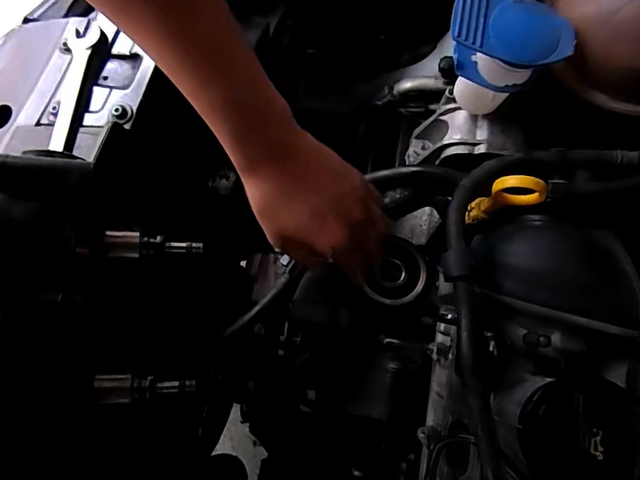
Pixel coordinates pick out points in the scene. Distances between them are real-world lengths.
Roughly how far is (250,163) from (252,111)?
1.36 inches

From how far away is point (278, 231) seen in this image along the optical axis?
0.33 metres

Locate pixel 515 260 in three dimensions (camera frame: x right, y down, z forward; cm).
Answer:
(15.4, 1.6, 34.1)

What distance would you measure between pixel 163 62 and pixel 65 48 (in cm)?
21.7

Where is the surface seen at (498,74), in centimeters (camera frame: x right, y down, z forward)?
(15.0, -13.9, 36.5)

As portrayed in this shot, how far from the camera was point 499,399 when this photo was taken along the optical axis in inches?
12.96

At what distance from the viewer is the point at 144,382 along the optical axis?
27.5cm

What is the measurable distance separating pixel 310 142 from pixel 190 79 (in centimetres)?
9.0

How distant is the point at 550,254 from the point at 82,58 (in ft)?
1.45

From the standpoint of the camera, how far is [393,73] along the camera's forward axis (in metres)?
0.58

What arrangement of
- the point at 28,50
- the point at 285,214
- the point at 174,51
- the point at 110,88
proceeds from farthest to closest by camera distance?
1. the point at 28,50
2. the point at 110,88
3. the point at 285,214
4. the point at 174,51

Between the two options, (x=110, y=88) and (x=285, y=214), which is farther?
(x=110, y=88)

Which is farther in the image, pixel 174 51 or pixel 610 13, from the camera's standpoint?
pixel 610 13

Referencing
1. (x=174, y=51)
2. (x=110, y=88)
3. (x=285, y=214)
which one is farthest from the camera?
(x=110, y=88)

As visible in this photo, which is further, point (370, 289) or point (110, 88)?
point (370, 289)

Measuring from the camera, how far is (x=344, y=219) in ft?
1.04

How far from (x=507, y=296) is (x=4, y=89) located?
0.52 m

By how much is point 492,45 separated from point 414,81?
0.601 ft

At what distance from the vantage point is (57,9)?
439 mm

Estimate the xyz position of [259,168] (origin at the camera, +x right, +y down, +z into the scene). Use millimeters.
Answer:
(-41, -49, 297)

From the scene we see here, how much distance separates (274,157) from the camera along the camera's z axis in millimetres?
298

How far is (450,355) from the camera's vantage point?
1.538 ft

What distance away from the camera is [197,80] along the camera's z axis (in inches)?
10.80
